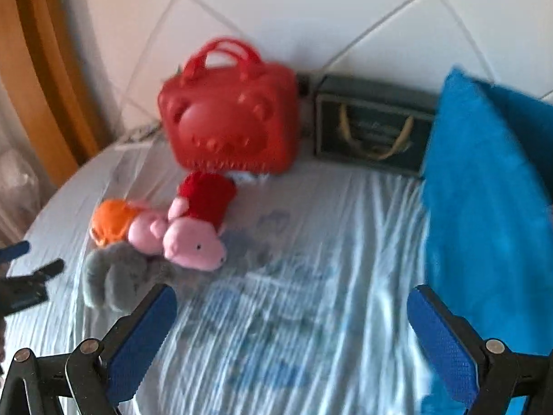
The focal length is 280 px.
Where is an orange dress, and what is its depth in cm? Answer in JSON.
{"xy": [112, 222], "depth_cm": 44.4}
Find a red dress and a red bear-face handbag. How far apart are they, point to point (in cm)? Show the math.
Red dress: pixel (207, 198), depth ≈ 47.2 cm
Red bear-face handbag: pixel (230, 122), depth ≈ 49.6 cm
Offset across the image ≈ 14.6 cm
Depth offset = 49.6 - 47.2 = 2.4 cm
Straight-line distance = √(offset across the image² + depth offset²) = √(14.6² + 2.4²) = 14.8 cm
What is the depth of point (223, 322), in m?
0.392
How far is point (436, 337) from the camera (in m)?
0.081
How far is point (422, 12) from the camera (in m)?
0.453
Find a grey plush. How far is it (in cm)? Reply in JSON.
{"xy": [125, 276], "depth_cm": 39.5}
